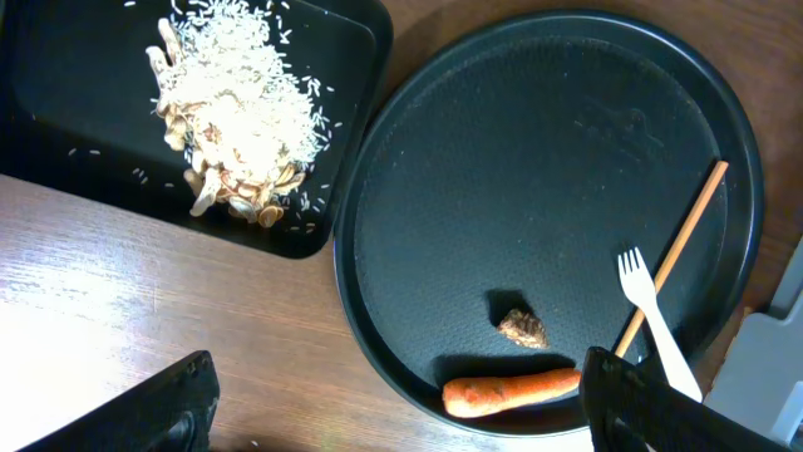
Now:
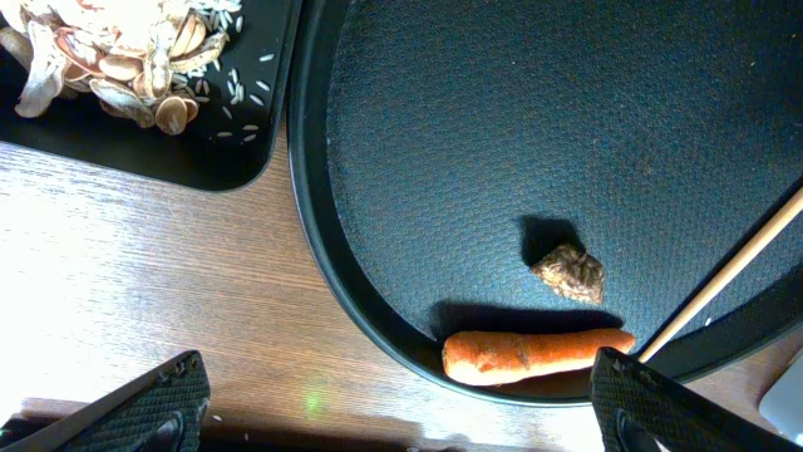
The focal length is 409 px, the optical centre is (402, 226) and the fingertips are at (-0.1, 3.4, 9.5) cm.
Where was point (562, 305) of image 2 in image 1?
[524, 353]
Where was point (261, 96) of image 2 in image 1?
[319, 206]
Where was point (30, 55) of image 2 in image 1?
[202, 184]
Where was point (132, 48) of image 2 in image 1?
[256, 181]
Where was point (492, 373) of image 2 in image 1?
[478, 405]
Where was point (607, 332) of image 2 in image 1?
[559, 372]
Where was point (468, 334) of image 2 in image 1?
[459, 379]
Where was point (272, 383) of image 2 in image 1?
[301, 413]
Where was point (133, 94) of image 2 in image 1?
[250, 204]
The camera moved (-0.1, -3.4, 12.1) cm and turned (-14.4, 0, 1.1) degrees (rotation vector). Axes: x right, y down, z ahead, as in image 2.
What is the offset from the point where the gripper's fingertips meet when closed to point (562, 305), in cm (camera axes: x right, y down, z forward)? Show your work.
Same point in image 1: (524, 353)
Lens distortion: small
Without the rotation = (524, 353) rotated by (14.4, 0, -1.1) degrees = (520, 244)
Parallax in y = 244 - 305 = -61 px
Pixels from centre = 244 - 226 = 18 px
Depth = (focal length * move down - pixels from centre * move ahead) / parallax = (409 * (-3.4) - 18 * 12.1) / (-61) = (-1390.6 - 217.8) / (-61) = -1608.4 / (-61) = 26.4 cm
Right of the camera = (x - centre x) * depth / focal length = (562 - 402) * 26.4 / 409 = 10.3 cm
Down from the camera = (y - centre y) * depth / focal length = (305 - 226) * 26.4 / 409 = 5.1 cm
From the fingertips = (right, down, depth) - fingertips = (10.3, 5.1, 26.4) - (-0.1, 3.4, 9.5) = (10.4, 1.7, 16.9) cm
Between the fingers? no
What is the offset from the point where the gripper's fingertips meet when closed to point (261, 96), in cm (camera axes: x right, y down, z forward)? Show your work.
Same point in image 1: (319, 206)
Lens distortion: small
Without the rotation = (319, 206) rotated by (14.4, 0, -1.1) degrees = (314, 101)
Parallax in x = 314 - 261 = 53 px
Pixels from centre = 314 - 402 = -88 px
Depth = (focal length * move right - pixels from centre * move ahead) / parallax = (409 * (-0.1) - (-88) * 12.1) / 53 = (-40.9 - (-1064.8)) / 53 = 1023.9 / 53 = 19.3 cm
Right of the camera = (x - centre x) * depth / focal length = (261 - 402) * 19.3 / 409 = -6.7 cm
Down from the camera = (y - centre y) * depth / focal length = (96 - 226) * 19.3 / 409 = -6.1 cm
From the fingertips = (right, down, depth) - fingertips = (-6.7, -6.1, 19.3) - (-0.1, 3.4, 9.5) = (-6.6, -9.5, 9.8) cm
Between the fingers? no
